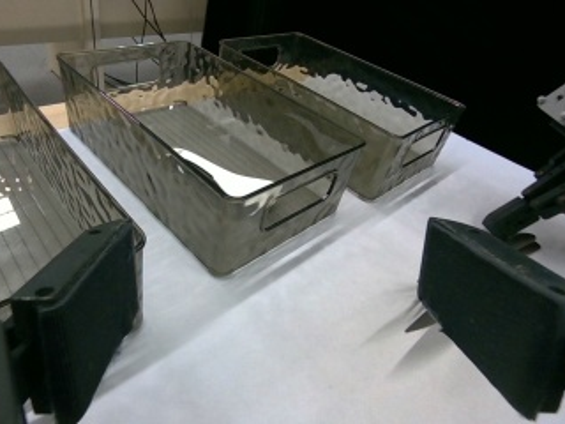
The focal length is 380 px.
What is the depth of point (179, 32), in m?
1.659
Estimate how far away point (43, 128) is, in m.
0.278
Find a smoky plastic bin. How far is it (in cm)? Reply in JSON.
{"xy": [232, 161], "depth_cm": 40.1}
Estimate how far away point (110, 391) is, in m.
0.210
